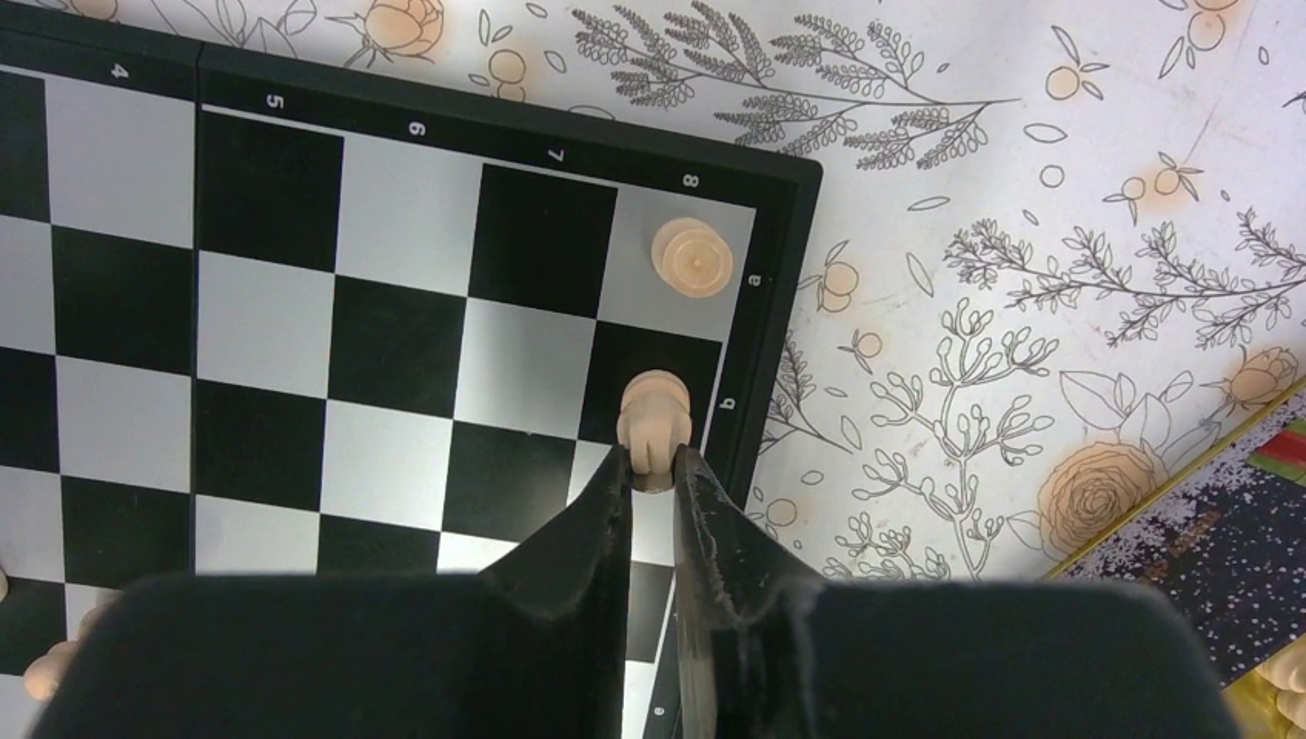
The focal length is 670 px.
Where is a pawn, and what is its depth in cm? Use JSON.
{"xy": [692, 253], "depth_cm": 12.9}
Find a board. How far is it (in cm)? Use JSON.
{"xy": [342, 308], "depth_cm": 16.0}
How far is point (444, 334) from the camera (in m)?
0.162
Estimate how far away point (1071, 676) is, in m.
0.030
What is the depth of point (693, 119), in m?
0.167
